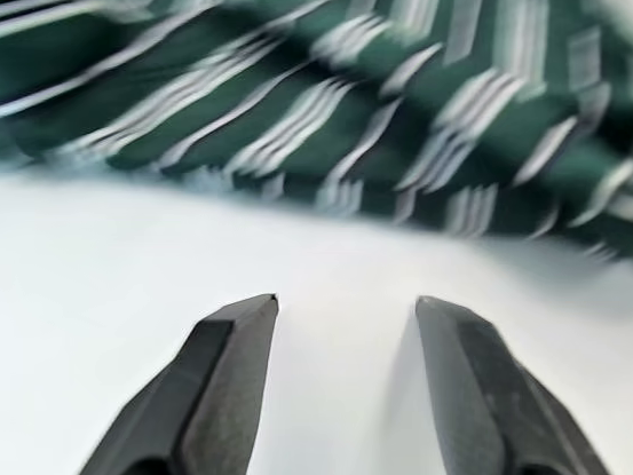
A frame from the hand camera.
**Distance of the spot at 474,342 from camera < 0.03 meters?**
nope

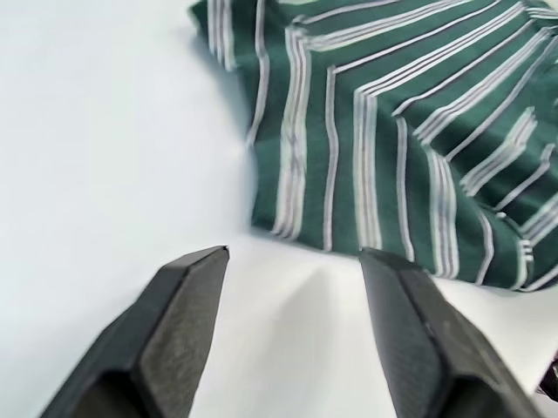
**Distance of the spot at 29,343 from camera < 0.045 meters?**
nope

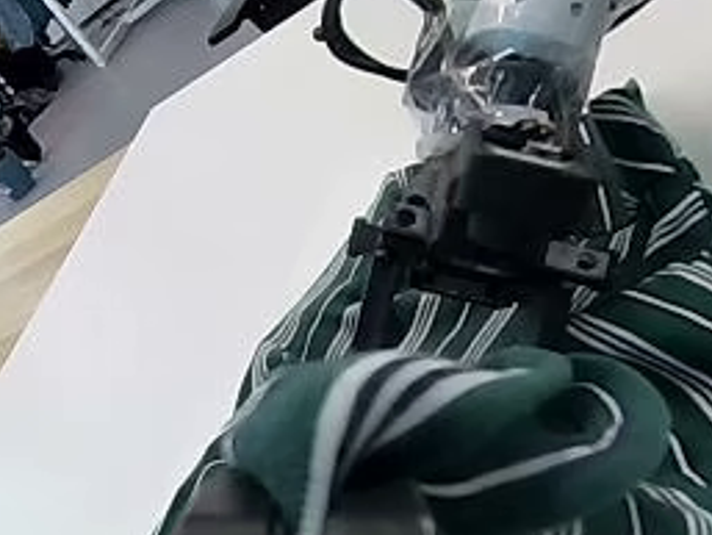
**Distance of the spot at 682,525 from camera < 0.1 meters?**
nope

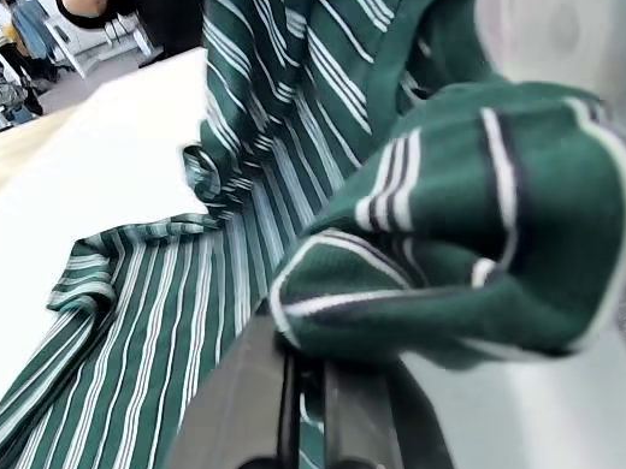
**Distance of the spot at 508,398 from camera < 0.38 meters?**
yep

